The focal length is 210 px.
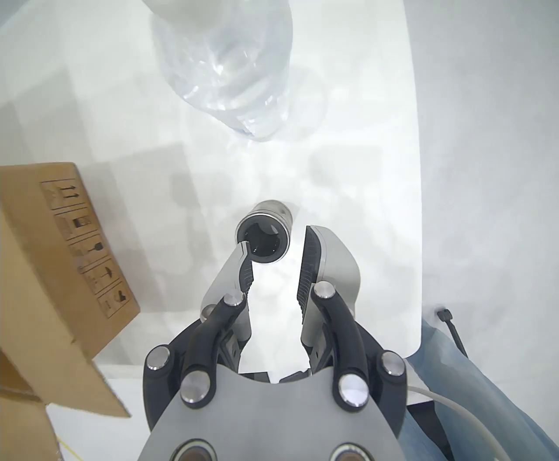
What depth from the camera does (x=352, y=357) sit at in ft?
0.21

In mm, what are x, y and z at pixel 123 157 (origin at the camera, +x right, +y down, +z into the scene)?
(-193, -94, 264)

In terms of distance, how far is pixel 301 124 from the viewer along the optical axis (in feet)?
0.76

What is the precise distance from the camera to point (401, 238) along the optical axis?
255mm

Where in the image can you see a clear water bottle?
(227, 65)

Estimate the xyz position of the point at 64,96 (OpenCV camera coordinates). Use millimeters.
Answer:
(-265, -172, 245)

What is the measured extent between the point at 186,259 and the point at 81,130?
0.21 meters

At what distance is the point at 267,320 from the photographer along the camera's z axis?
31.9cm

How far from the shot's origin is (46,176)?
0.23 metres

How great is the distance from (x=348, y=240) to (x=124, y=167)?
0.985ft

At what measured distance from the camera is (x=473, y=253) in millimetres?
861

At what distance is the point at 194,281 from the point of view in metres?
0.31

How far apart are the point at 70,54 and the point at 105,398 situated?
1.210 ft

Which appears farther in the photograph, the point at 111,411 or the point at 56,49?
the point at 56,49

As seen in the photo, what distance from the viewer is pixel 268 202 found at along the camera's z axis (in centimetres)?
25.4

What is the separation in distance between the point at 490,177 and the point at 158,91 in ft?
3.70

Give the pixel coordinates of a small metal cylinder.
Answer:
(262, 230)

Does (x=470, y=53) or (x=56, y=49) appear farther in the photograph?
(x=470, y=53)

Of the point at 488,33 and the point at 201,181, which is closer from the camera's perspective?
the point at 201,181
